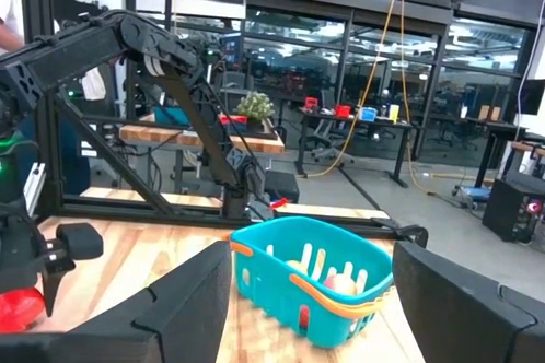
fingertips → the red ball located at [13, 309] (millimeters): 424
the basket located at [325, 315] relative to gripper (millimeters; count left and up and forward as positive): (-30, -227, 250)
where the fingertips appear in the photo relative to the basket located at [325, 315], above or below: above
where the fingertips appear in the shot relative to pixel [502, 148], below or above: below
